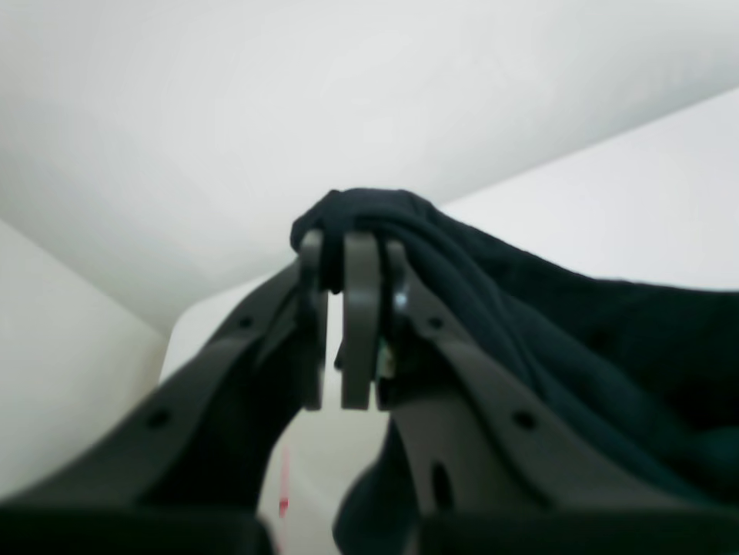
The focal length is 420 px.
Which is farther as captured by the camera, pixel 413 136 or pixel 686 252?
pixel 413 136

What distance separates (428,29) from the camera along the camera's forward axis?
0.470m

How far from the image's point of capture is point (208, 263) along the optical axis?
659 millimetres

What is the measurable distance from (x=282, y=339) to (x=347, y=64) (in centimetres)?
47.3

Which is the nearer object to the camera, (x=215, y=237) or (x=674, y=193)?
(x=674, y=193)

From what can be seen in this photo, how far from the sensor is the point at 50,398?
564mm

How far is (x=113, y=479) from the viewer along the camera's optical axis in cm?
5.1

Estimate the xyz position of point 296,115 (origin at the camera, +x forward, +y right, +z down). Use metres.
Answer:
(0.515, -0.091, -0.200)

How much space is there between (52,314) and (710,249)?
0.814 metres

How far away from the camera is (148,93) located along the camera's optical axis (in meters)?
0.479

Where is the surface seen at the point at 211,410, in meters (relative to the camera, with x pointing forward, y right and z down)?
(0.064, -0.025, 0.021)

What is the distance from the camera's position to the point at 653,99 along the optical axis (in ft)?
1.797

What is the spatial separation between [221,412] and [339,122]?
50.8 cm

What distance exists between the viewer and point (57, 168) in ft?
1.731

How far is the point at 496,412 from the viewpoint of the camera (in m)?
0.065

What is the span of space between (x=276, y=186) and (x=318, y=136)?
94 millimetres

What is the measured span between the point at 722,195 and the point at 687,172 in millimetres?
48

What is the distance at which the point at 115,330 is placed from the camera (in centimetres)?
68.9

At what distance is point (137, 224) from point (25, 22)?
0.263 meters

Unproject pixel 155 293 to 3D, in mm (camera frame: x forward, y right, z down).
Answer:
(697, -369, 27)

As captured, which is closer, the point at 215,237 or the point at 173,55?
the point at 173,55
